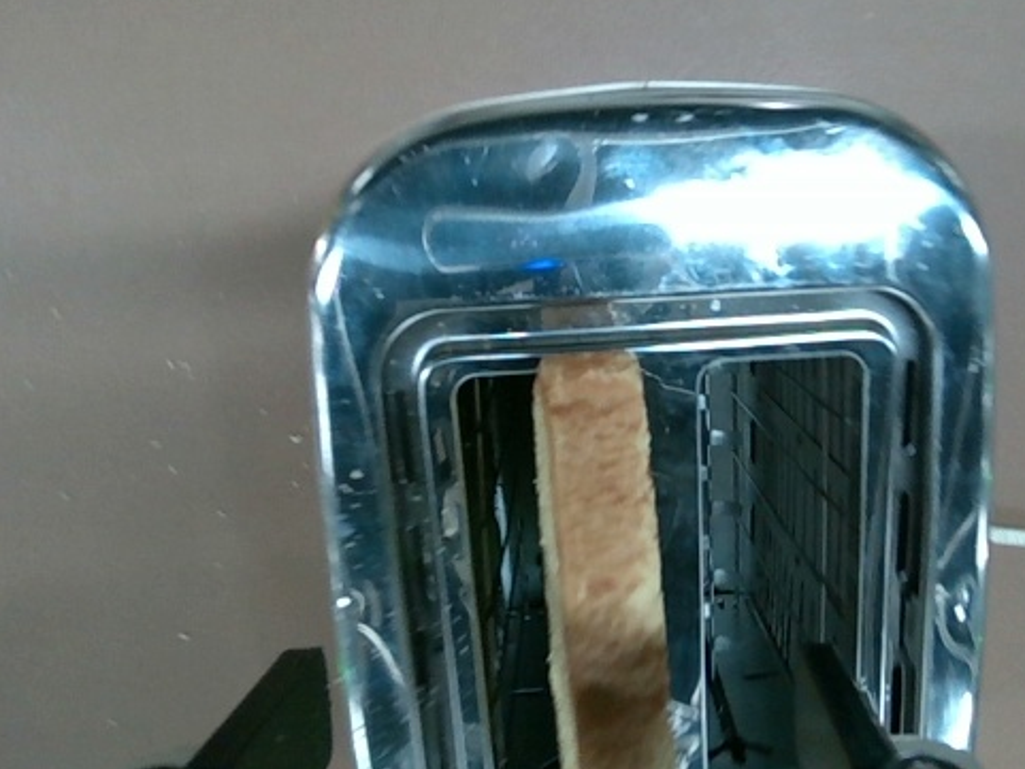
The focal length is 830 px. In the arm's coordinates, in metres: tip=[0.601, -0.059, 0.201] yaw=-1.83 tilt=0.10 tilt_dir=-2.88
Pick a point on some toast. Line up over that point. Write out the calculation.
Toast: at (608, 554)
Spot straight below the gripper: (562, 663)
Error right in the picture ≈ 0.010 m
Error up in the picture ≈ 0.023 m
Picture right, in the arm's axes = (cos(yaw), sin(yaw)) = (cos(-1.83), sin(-1.83)) = (-0.256, -0.967)
Picture up, in the arm's axes = (-sin(yaw), cos(yaw)) = (0.967, -0.256)
Move = error right · picture right + error up · picture up = 0.010 · (-0.256, -0.967) + 0.023 · (0.967, -0.256) = (0.020, -0.016) m
Goal = tip + move = (0.601, -0.059) + (0.020, -0.016) = (0.621, -0.075) m
Length of the move = √(0.020² + (-0.016)²) = 0.026 m
Lined up before moving (within 0.02 m)? 0.026 ≥ 0.02, so no
